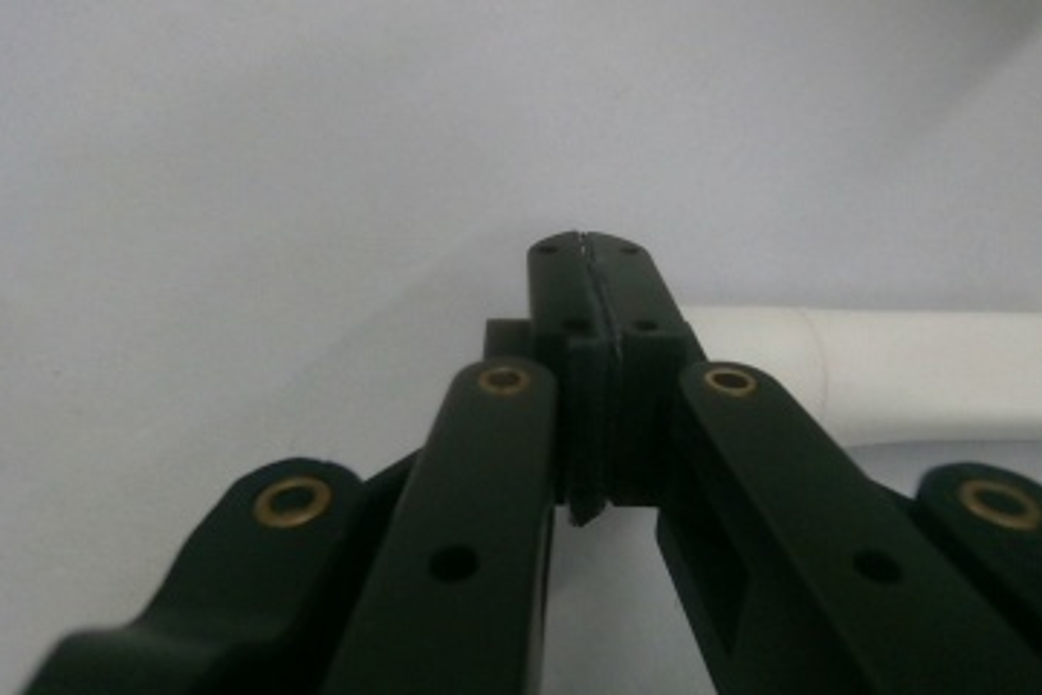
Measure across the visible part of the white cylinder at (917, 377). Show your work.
Physical span ~ 2.1 cm
Opposite edges: (916, 442), (918, 315)
Span in the image = sqrt((918 - 916)**2 + (442 - 315)**2) = 127 px
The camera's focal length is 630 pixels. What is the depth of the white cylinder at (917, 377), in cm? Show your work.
Distance = focal length * physical span / span in the image = 630 * 2.1 / 127 = 10.4 cm
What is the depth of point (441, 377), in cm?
11.1
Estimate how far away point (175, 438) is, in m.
0.102
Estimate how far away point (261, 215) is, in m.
0.116
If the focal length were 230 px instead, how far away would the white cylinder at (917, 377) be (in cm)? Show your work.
Distance = focal length * physical span / span in the image = 230 * 2.1 / 127 = 3.8 cm
